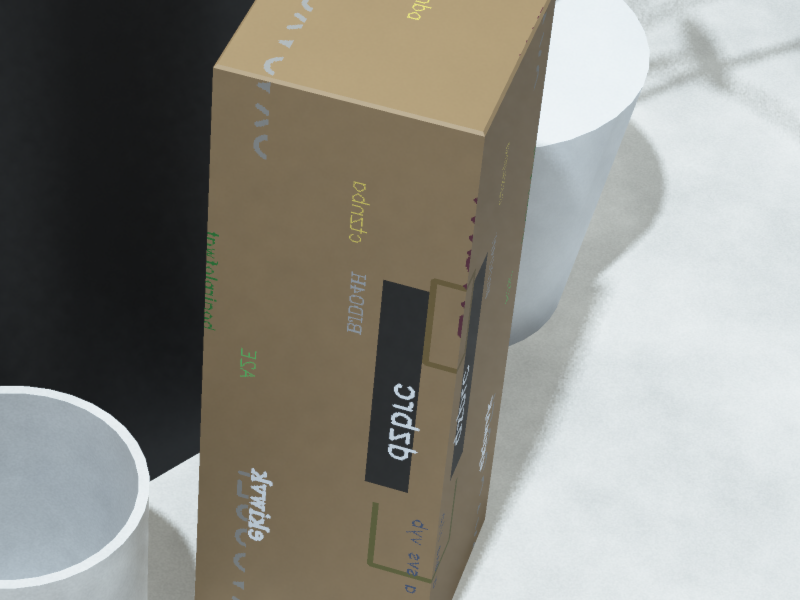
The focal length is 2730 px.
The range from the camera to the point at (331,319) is 74 cm.
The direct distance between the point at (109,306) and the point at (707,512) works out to 21 cm.
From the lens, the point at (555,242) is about 90 cm away.
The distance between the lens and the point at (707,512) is 88 cm.
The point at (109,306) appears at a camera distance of 81 cm.
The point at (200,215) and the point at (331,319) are 9 cm apart.
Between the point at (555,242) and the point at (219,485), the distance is 16 cm.
